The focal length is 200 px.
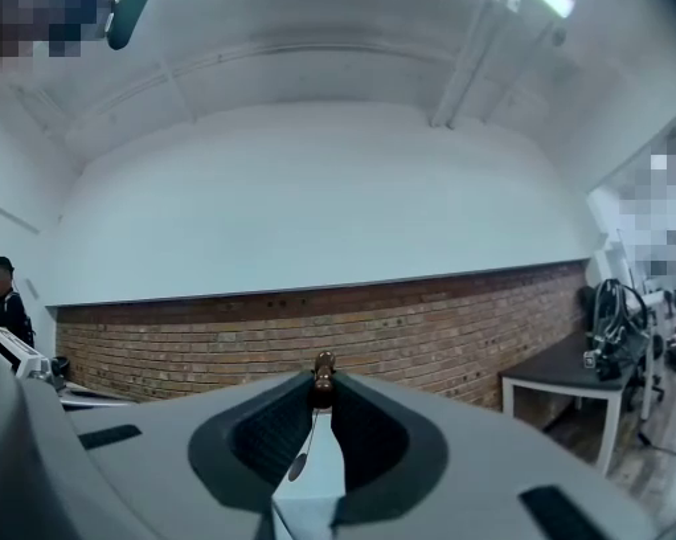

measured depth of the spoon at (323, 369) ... 106 mm.
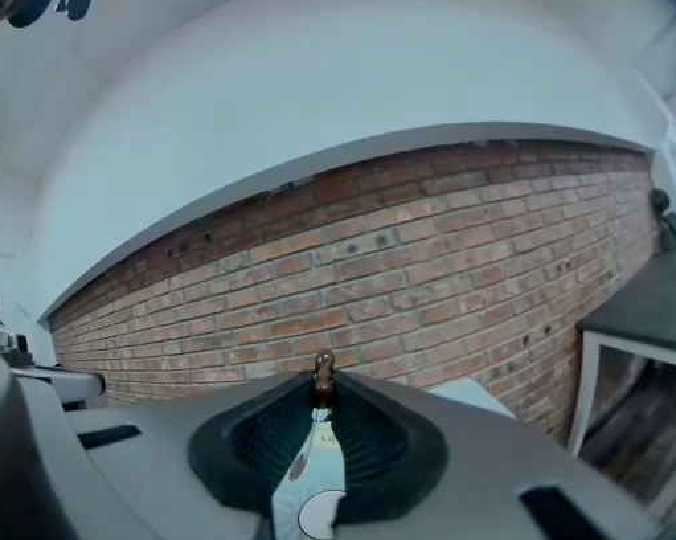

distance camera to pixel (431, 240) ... 532 mm.
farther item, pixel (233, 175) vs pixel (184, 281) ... Pixel (184, 281).
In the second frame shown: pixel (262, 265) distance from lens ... 565 mm.
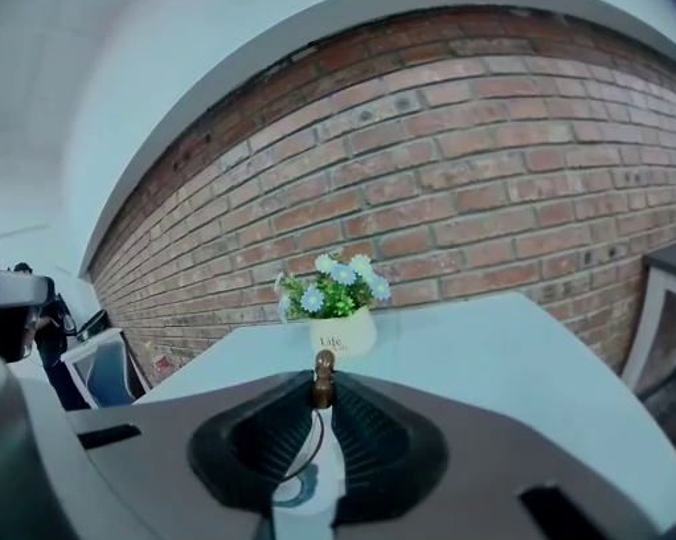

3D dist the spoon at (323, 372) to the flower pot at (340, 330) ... 223 mm.
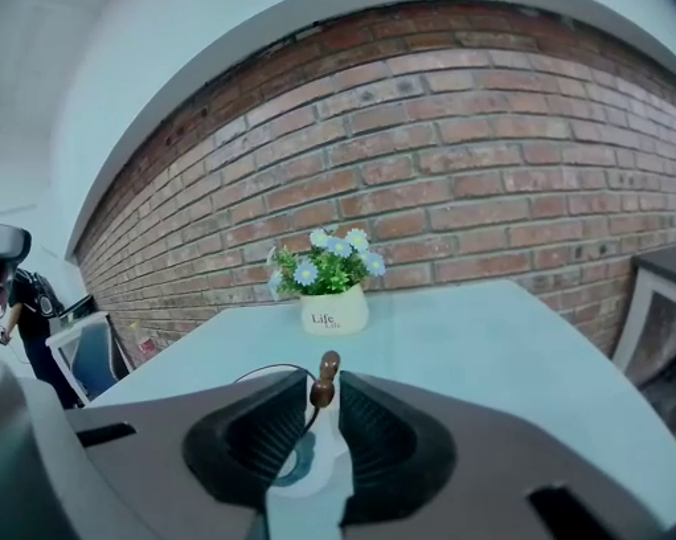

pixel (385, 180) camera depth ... 400 mm.
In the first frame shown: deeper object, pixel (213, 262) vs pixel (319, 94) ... Pixel (319, 94).
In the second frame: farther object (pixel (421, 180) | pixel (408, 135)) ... Pixel (421, 180).
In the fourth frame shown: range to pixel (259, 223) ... 492 mm.
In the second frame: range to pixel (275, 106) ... 450 mm.
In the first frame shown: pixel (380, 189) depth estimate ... 1199 mm.
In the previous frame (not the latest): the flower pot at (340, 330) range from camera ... 322 mm.
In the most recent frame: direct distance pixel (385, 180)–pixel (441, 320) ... 296 mm.
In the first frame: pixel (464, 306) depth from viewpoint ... 1163 mm.
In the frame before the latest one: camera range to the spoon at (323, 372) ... 103 mm.
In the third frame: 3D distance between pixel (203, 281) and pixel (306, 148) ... 560 mm.
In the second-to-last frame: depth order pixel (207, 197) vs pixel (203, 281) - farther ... Pixel (203, 281).
